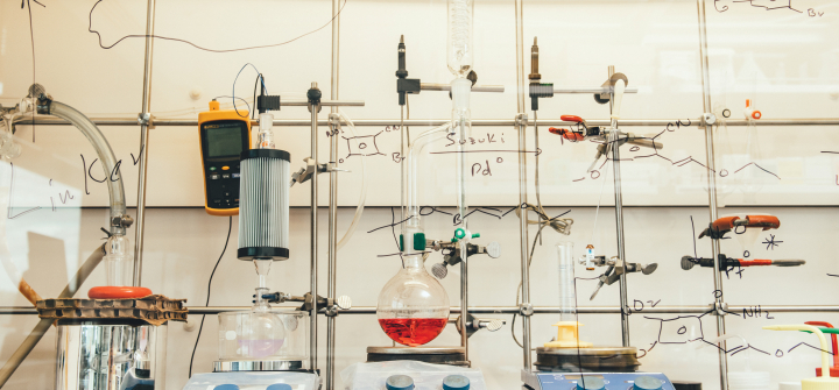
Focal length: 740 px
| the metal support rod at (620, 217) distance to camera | 44.2 in |
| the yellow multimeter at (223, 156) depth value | 45.6 in |
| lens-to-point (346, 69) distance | 48.7 in |
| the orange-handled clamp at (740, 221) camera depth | 43.0 in |
